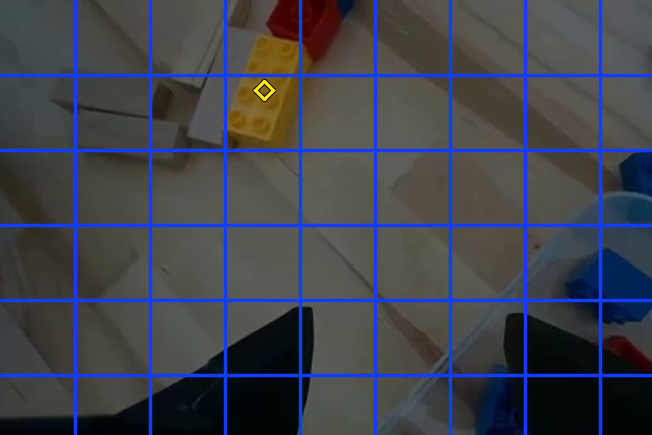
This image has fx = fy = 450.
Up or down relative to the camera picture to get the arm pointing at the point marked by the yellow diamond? up
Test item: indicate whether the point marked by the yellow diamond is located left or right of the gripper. left
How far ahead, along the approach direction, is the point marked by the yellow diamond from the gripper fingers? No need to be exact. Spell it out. one hundred eighty-four millimetres
